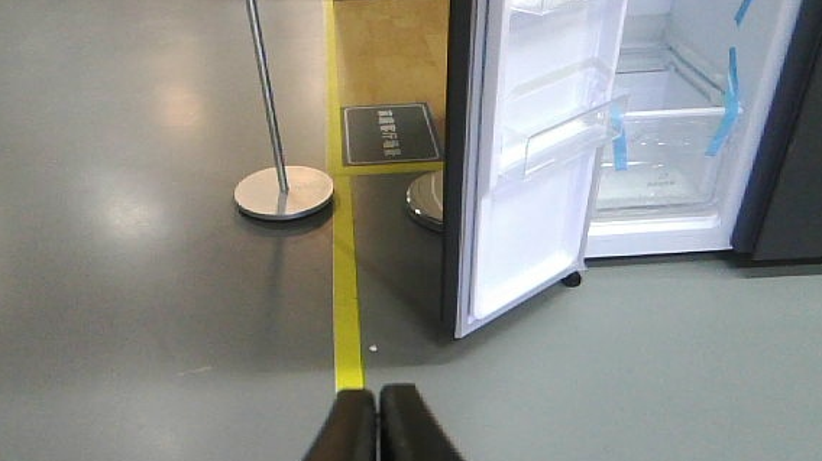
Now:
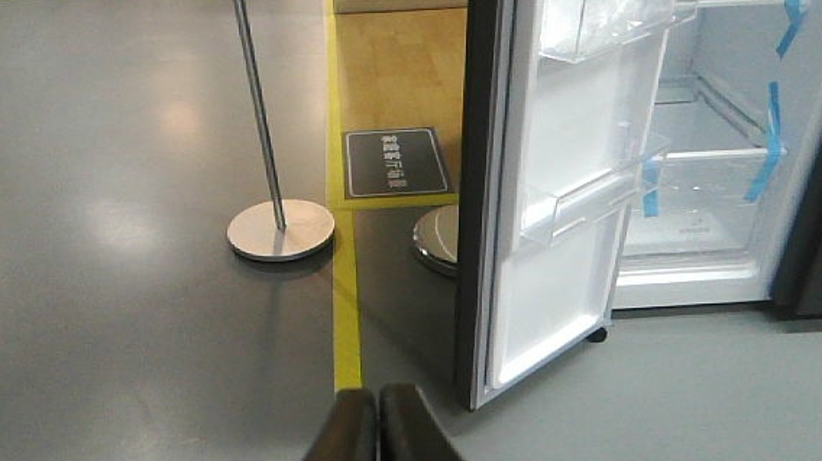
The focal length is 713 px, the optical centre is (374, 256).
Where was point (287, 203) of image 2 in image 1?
[289, 168]
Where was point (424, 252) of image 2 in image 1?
[417, 211]
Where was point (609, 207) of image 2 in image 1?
[579, 149]
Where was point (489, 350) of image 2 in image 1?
[472, 281]
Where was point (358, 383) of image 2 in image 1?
[354, 321]
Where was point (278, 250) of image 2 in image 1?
[281, 210]
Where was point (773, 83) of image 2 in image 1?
[732, 48]
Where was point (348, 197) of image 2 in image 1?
[346, 164]
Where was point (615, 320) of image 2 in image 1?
[589, 267]
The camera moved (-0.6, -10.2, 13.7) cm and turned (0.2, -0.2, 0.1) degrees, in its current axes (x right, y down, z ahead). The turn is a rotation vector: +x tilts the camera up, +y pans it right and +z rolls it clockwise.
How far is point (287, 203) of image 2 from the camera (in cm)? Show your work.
Match in image 1: (289, 168)
Lens distortion: small
Without the rotation = (289, 168) rotated by (-0.2, 0.2, -0.1) degrees = (291, 171)
Parallax in y = 171 − 203 = -32 px
Pixels from centre = 171 − 256 = -85 px
Depth = (focal length × move down − pixels from centre × move ahead) ÷ parallax = (713 × (-10.2) − (-85) × 13.7) ÷ (-32) = (-7272.6 − (-1164.5)) ÷ (-32) = -6108.1 ÷ (-32) = 190.9 cm
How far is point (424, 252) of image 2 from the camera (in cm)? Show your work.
Match in image 1: (417, 211)
Lens distortion: small
Without the rotation = (417, 211) rotated by (-0.2, 0.2, -0.1) degrees = (419, 213)
Parallax in y = 213 − 252 = -39 px
Pixels from centre = 213 − 256 = -43 px
Depth = (focal length × move down − pixels from centre × move ahead) ÷ parallax = (713 × (-10.2) − (-43) × 13.7) ÷ (-39) = (-7272.6 − (-589.1)) ÷ (-39) = -6683.5 ÷ (-39) = 171.4 cm
